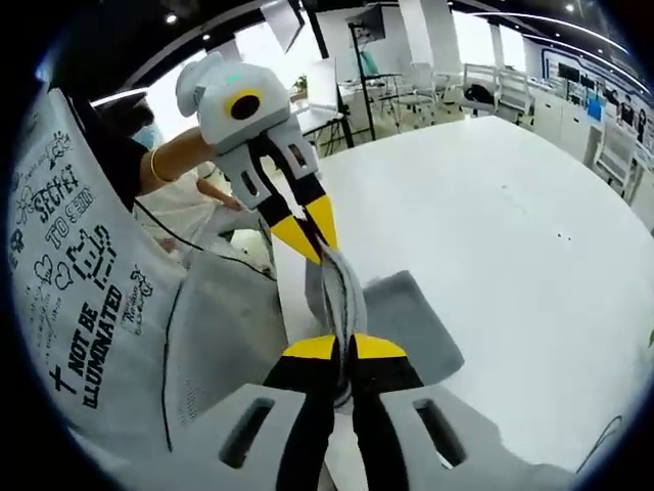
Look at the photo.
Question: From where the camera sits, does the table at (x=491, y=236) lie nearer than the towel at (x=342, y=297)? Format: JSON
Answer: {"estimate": false}

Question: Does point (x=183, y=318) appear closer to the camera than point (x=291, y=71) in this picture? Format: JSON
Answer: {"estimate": true}

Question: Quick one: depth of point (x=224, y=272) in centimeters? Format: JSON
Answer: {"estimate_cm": 32.7}

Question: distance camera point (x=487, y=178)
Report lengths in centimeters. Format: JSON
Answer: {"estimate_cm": 48.2}

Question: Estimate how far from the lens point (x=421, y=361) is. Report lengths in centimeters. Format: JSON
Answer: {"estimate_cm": 25.5}

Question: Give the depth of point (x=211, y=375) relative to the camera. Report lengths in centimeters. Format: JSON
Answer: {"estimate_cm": 20.6}

